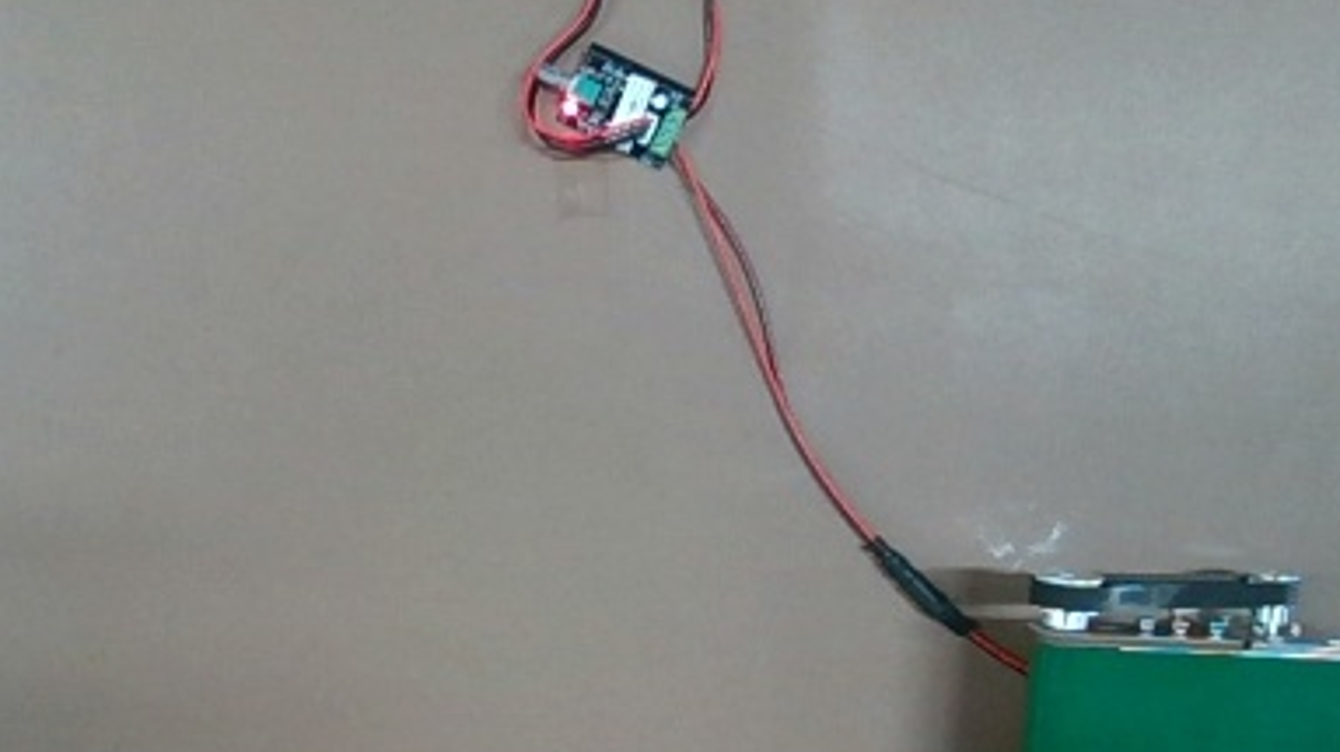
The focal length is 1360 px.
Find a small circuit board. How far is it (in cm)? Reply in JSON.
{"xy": [617, 99], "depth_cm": 56.3}
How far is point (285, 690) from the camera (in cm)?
60.9
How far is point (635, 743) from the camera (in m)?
0.61
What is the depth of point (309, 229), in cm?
58.0
